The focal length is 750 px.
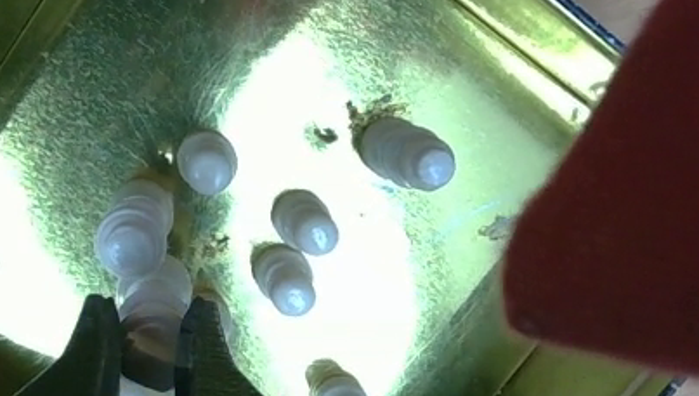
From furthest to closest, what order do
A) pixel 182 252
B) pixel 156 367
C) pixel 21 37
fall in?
pixel 182 252 > pixel 21 37 > pixel 156 367

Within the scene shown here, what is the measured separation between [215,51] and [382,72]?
0.045 meters

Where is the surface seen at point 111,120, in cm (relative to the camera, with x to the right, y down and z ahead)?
(-6.4, -2.1, 19.5)

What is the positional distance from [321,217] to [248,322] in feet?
0.122

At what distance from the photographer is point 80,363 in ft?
0.326

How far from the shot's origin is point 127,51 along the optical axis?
19.2 cm

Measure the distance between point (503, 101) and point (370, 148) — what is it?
4.0 cm

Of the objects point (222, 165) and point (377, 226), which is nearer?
point (222, 165)

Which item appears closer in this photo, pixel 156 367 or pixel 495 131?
pixel 156 367

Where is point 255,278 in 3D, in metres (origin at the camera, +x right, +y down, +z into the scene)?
(-0.027, 0.023, 0.209)

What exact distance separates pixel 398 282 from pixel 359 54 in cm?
6.5

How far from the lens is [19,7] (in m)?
0.169

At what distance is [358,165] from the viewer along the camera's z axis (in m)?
0.211

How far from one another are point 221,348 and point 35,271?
0.355 ft

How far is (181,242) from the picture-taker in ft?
0.670

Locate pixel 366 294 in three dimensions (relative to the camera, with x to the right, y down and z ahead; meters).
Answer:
(0.004, 0.028, 0.218)

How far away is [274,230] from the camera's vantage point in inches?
8.24

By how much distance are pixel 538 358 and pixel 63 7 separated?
165 mm

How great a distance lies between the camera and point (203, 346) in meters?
0.111

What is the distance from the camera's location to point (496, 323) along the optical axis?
22.7 cm

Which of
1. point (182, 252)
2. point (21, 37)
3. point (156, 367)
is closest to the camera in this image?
point (156, 367)

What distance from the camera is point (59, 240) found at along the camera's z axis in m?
0.197

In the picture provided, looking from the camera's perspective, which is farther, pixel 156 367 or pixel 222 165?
pixel 222 165
